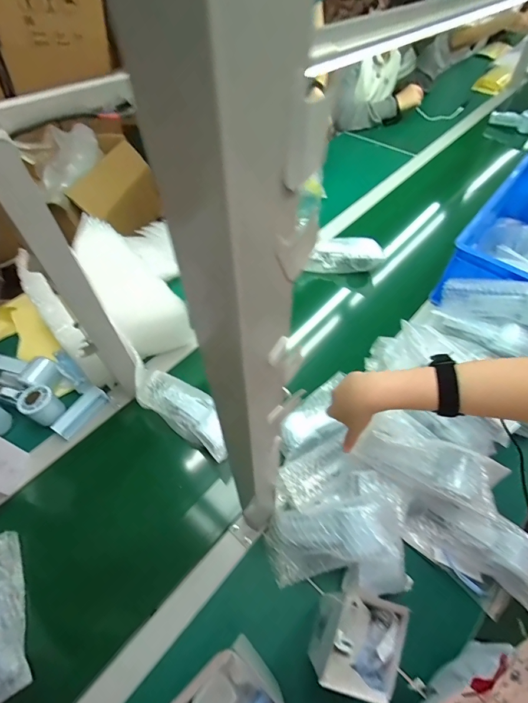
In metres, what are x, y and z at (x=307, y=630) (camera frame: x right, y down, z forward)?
(0.060, 0.382, 0.491)

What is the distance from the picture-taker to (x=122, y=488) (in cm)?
77.5

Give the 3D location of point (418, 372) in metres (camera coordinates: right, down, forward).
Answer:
(0.176, 0.024, 0.408)

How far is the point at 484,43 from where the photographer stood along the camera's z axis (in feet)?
5.718

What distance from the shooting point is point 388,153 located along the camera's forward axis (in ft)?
4.255

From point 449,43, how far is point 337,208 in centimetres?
99.8

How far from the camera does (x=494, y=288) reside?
660 mm

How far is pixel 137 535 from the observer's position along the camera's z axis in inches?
29.16

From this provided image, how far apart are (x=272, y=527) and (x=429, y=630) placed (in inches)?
15.02

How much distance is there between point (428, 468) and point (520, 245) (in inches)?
23.90

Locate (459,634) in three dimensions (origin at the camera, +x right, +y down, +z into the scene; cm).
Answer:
(35.4, 51.2, 65.0)

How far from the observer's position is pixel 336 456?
570mm

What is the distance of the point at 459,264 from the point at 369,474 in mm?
475

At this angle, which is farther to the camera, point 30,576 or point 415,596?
point 415,596

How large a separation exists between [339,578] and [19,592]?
0.458 meters

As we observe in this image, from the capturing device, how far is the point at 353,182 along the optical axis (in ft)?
5.176

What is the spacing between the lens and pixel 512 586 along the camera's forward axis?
1.598 ft

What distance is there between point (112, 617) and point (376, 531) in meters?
0.494

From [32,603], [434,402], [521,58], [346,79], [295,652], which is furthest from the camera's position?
[521,58]

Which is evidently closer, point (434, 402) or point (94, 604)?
point (434, 402)

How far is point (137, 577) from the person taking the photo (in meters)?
0.689

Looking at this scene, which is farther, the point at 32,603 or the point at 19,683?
the point at 32,603

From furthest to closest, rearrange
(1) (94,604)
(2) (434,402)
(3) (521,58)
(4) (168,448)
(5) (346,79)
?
(3) (521,58) > (5) (346,79) > (4) (168,448) > (1) (94,604) > (2) (434,402)
